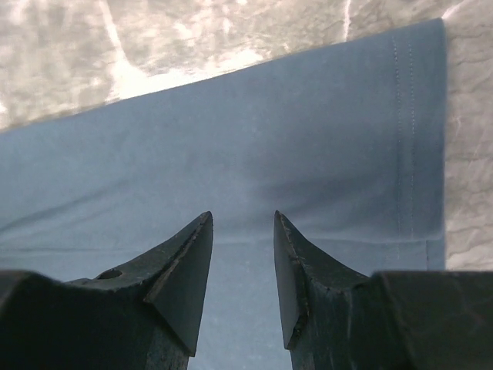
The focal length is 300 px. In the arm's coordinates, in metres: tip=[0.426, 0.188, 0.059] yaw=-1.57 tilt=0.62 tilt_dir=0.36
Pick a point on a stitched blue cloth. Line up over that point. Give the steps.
Stitched blue cloth: at (326, 135)
Where the gripper would land: (261, 194)
Offset right in the image ≈ 0.037 m
Offset up in the image ≈ 0.038 m
Image right, in the arm's axes = (cos(yaw), sin(yaw)) = (cos(-1.57), sin(-1.57)) = (0.001, -1.000)
Image up, in the arm's axes = (-sin(yaw), cos(yaw)) = (1.000, 0.001)
Move = offset right · image right + offset up · image up = 0.037 · (0.001, -1.000) + 0.038 · (1.000, 0.001) = (0.038, -0.037) m
New position = tip + move = (0.426, 0.188) + (0.038, -0.037) = (0.464, 0.151) m
Length of the move = √(0.038² + (-0.037)²) = 0.053 m
Lined up before the move (within 0.02 m)? 0.053 ≥ 0.02, so no
